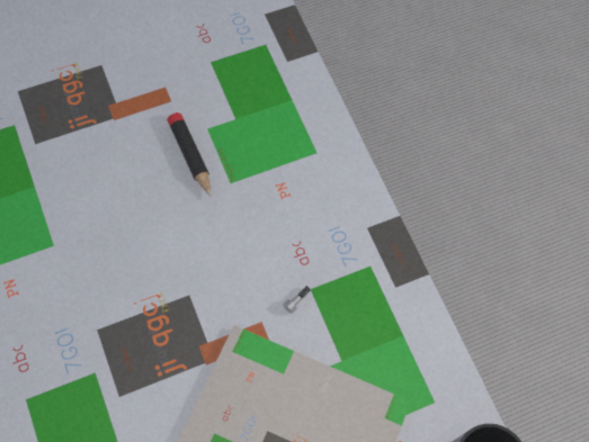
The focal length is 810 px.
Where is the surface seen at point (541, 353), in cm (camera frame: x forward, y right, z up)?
(153.3, 46.8, -25.2)

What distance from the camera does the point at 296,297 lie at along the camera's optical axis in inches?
34.31

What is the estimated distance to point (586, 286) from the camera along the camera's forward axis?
5.210 ft

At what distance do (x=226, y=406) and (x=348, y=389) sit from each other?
125 mm

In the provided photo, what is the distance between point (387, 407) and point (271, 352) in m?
0.132

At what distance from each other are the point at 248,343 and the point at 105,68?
386mm

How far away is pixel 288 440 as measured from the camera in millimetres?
815

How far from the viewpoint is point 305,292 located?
34.47 inches

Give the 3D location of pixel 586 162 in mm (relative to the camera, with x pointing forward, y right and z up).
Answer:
(1695, 613, 123)

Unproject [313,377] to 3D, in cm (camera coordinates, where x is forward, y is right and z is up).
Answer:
(84.1, 2.0, -16.2)

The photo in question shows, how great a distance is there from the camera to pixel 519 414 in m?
1.487

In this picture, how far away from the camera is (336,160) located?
3.116ft

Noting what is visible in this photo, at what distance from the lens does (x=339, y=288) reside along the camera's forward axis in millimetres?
889

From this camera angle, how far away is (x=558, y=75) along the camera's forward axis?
1.777 m

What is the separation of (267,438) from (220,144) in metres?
0.342

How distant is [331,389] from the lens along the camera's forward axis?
2.743ft

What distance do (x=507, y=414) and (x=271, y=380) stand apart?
0.793 metres
